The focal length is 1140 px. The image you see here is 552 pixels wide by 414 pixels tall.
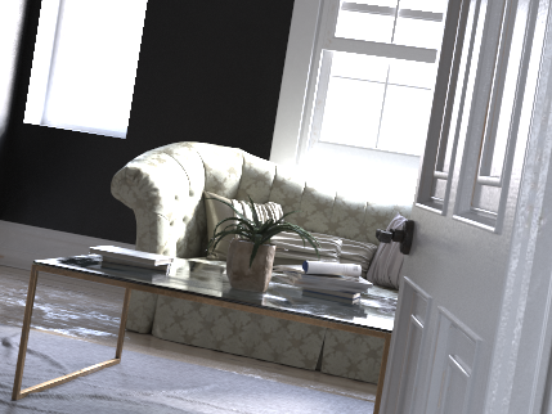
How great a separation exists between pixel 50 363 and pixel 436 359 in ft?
11.6

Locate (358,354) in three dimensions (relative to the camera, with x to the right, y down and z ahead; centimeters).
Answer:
(44, 79, 618)

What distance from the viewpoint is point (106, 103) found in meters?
8.70

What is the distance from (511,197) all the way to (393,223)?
5.40 metres

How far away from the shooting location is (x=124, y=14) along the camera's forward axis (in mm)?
8667

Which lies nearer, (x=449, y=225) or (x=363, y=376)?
(x=449, y=225)

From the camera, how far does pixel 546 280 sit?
853 mm

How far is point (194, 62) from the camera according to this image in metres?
8.17

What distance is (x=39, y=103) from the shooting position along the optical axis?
28.5 ft

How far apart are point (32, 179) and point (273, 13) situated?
7.18ft

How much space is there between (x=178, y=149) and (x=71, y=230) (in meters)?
1.73

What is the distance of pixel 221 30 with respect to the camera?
8.12 m

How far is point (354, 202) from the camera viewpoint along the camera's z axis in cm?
728

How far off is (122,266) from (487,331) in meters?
3.27

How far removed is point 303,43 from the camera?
7.83 m

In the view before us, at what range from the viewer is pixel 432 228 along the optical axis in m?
2.27

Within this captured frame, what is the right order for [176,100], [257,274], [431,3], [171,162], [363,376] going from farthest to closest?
1. [176,100]
2. [431,3]
3. [171,162]
4. [363,376]
5. [257,274]

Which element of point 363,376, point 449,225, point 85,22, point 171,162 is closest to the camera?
point 449,225

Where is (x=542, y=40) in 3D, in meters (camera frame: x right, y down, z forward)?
(0.37, -0.23, 1.58)

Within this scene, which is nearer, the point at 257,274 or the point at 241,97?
the point at 257,274

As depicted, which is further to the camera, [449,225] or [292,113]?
[292,113]

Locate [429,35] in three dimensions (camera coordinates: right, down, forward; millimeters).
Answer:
(1029, -1157, 7677)

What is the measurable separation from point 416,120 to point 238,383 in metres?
2.88
